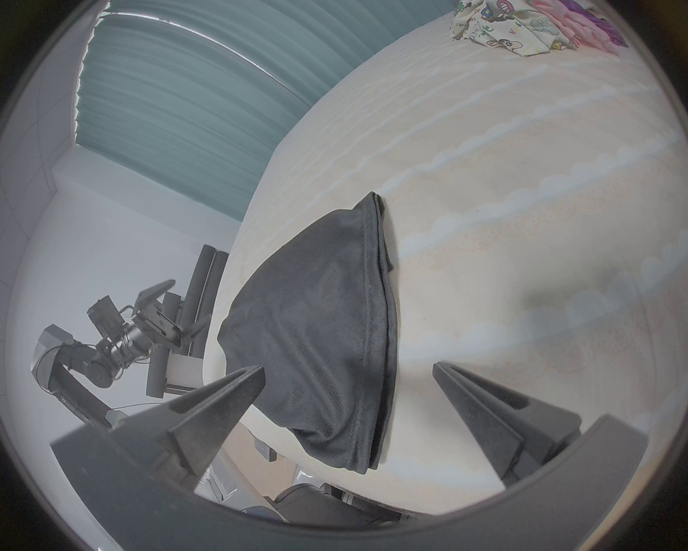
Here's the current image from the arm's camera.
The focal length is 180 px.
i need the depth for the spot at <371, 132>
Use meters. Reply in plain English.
The depth of the spot at <371, 132> is 0.24 m.
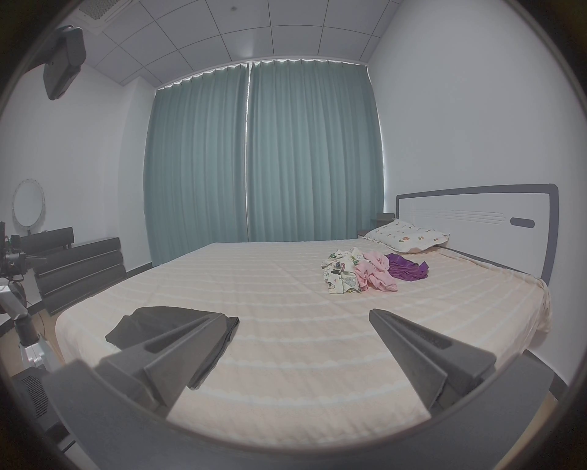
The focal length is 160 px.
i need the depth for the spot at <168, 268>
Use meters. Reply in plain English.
The depth of the spot at <168, 268> is 0.79 m.
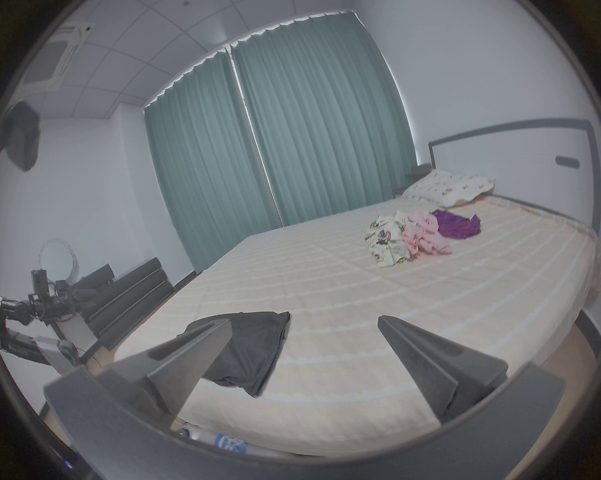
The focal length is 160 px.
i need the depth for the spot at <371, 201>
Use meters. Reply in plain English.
The depth of the spot at <371, 201> is 1.73 m.
